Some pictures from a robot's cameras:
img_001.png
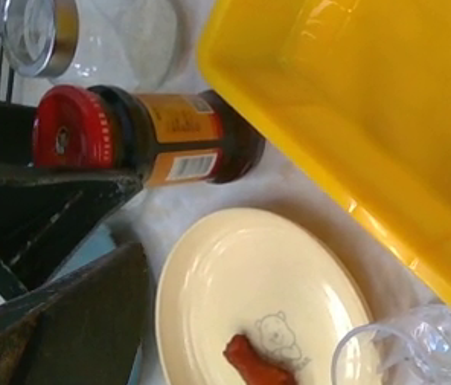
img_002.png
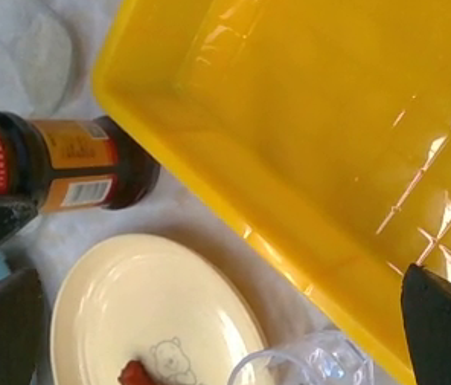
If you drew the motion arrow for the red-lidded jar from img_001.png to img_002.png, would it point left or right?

left

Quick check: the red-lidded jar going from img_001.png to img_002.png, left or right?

left

